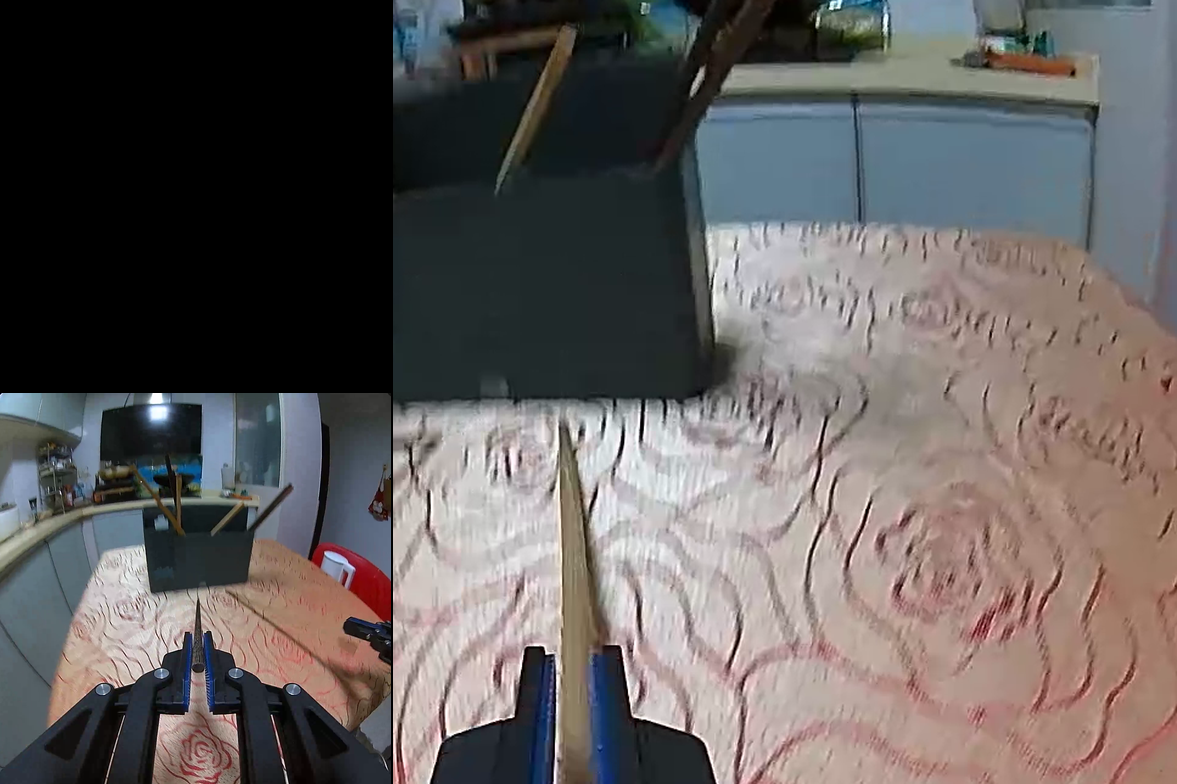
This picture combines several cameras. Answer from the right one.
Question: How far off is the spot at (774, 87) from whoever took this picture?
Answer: 1090 millimetres

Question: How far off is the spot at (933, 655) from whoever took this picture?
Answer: 219 millimetres

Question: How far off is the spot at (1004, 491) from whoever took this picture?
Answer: 296 millimetres

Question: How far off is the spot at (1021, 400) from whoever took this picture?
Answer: 363 millimetres

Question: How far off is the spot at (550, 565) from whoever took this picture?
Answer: 253 millimetres

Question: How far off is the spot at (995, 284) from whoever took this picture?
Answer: 507 millimetres

